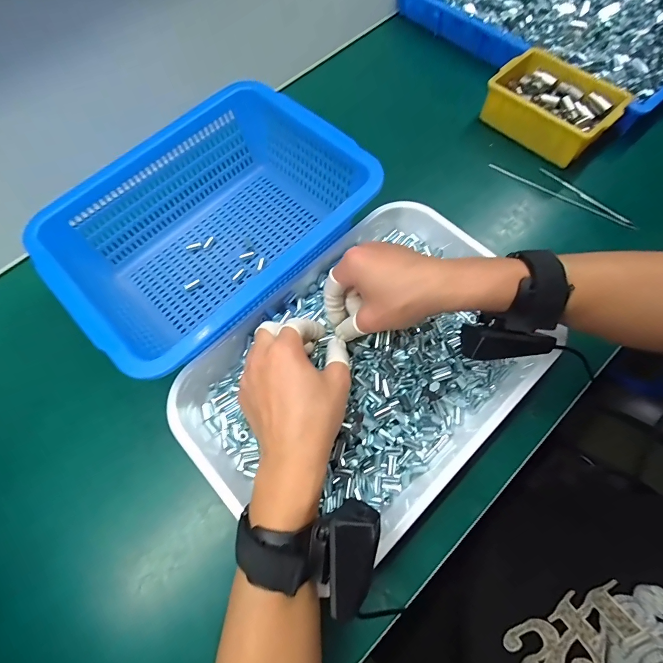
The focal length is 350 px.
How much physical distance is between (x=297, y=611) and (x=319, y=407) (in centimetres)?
13.0

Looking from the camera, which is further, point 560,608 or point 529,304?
point 560,608

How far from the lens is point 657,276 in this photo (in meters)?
0.249

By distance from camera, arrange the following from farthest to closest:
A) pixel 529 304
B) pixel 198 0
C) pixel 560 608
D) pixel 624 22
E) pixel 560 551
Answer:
pixel 198 0 > pixel 624 22 > pixel 560 551 > pixel 560 608 > pixel 529 304

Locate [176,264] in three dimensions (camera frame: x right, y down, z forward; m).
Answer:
(-0.191, -0.083, 0.434)

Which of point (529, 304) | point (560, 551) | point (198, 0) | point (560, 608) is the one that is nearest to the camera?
point (529, 304)

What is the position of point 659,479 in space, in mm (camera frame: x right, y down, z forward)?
(450, 204, 485)

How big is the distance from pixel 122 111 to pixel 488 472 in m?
0.791

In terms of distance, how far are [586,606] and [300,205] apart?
482 mm

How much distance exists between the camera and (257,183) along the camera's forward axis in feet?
1.554

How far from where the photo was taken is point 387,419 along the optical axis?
0.323 meters

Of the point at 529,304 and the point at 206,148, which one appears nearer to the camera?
the point at 529,304

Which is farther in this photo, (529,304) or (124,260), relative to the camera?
(124,260)

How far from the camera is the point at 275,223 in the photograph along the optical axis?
45.0 centimetres

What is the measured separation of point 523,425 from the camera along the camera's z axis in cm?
34.7

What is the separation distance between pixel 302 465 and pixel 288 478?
0.013 meters

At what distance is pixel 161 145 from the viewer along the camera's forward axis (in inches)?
15.39

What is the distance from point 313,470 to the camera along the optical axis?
0.243 meters

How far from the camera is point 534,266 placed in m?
0.249

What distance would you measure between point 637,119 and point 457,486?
0.507 meters

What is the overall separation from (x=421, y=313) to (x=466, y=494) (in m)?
0.190

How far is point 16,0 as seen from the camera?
51.4 centimetres

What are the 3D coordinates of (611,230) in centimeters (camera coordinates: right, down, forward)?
(33.5, -12.1, 42.3)
